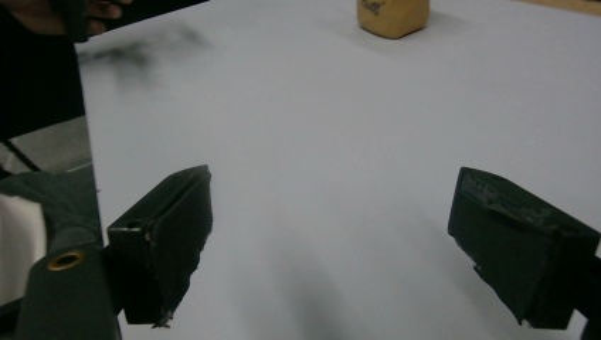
which farther pixel (204,187) vs pixel (150,77): pixel (150,77)
sensor-to-pixel (584,145) distance (centimeters): 20.1
pixel (167,230) depth (centimeters): 7.0
depth reading for pixel (562,259) (centimeters): 6.2
